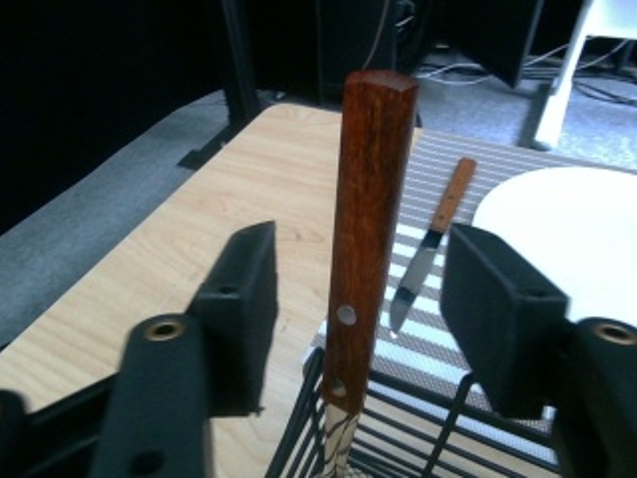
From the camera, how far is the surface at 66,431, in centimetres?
6.2 centimetres
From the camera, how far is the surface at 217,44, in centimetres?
129.5 centimetres
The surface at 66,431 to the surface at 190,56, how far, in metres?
1.498 metres
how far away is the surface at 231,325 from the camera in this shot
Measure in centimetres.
7.2 centimetres
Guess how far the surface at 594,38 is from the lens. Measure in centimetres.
178.3 centimetres
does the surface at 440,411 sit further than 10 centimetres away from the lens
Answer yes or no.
yes
